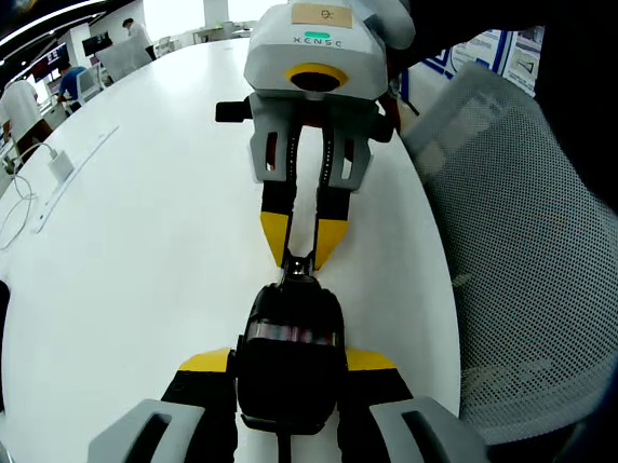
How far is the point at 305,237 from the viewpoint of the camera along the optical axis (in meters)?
0.214

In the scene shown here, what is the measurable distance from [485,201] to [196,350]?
33.0 cm

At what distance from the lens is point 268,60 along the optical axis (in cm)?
8.0

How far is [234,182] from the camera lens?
0.249 m

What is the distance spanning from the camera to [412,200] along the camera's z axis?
261 millimetres

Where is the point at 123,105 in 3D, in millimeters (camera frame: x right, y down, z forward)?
(-537, -383, 432)

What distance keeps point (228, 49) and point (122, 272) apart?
3.880ft

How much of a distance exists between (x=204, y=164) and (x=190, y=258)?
138 mm

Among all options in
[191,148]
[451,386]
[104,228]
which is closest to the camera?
[451,386]

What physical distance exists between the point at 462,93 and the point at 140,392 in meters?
0.528

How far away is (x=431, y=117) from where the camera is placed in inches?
11.90

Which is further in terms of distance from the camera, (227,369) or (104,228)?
(104,228)

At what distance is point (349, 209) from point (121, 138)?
0.449 m

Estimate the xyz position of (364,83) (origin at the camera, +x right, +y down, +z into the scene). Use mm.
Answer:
(28, -71, 91)

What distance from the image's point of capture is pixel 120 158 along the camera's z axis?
0.904ft

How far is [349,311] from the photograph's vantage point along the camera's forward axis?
0.177 meters

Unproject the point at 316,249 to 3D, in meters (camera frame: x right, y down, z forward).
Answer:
(0.005, 0.014, 0.174)

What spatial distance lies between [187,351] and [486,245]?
0.307 metres

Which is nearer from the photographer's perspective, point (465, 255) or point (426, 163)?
point (465, 255)

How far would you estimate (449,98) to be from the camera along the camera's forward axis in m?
0.268

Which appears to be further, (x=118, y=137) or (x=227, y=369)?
(x=118, y=137)

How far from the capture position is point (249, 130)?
1.049 feet

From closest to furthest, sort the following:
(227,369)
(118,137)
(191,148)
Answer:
(227,369)
(191,148)
(118,137)
